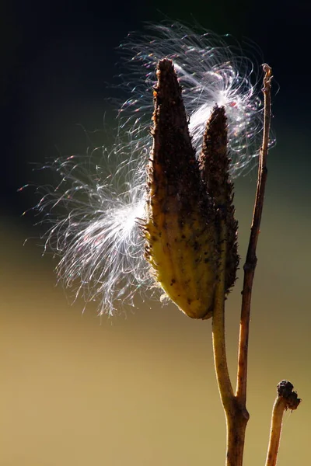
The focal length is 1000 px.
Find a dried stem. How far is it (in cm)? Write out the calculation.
Pixel: (252, 244)
Opposite edges: (240, 402), (268, 67)
Apparent span = sqrt((268 - 240)^2 + (402 - 67)^2) = 336 px
True span: about 12.3 cm
Distance from the camera = focal length * true span / apparent span = 1000 * 12.3 / 336 = 36.6 cm
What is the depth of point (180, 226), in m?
0.356
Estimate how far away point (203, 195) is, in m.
0.359
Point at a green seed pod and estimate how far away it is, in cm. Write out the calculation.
Pixel: (178, 206)
Opposite edges: (162, 61), (194, 318)
Apparent span = sqrt((194 - 162)^2 + (318 - 61)^2) = 259 px
True span: about 9.3 cm
Distance from the camera = focal length * true span / apparent span = 1000 * 9.3 / 259 = 35.9 cm
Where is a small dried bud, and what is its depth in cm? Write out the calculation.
Pixel: (288, 394)
Opposite edges: (281, 380), (296, 408)
Apparent span = sqrt((296 - 281)^2 + (408 - 380)^2) = 32 px
True span: about 1.2 cm
Distance from the camera = focal length * true span / apparent span = 1000 * 1.2 / 32 = 37.5 cm
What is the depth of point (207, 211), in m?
0.359
